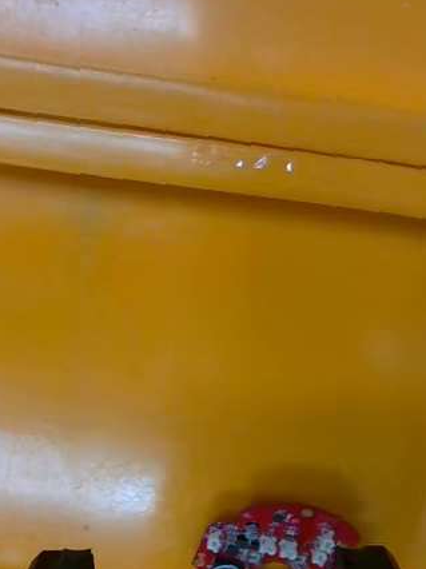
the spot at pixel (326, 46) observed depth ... 0.22 m.
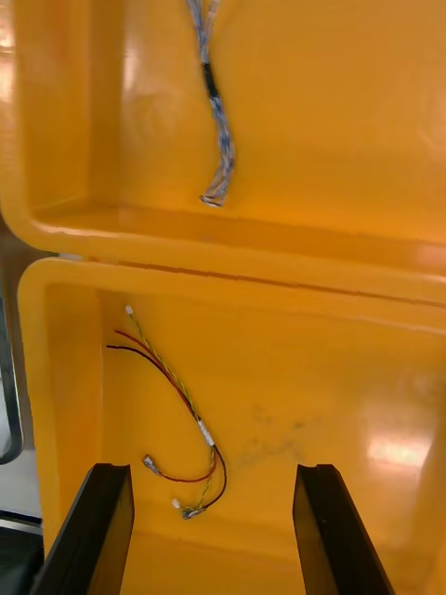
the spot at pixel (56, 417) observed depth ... 0.24 m.
